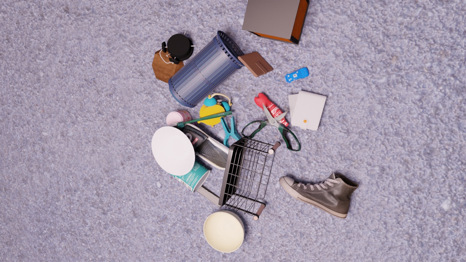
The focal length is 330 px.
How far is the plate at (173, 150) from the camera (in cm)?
112.1
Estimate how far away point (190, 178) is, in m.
1.150
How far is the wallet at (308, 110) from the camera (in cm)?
106.5
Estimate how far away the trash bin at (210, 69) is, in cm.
110.1
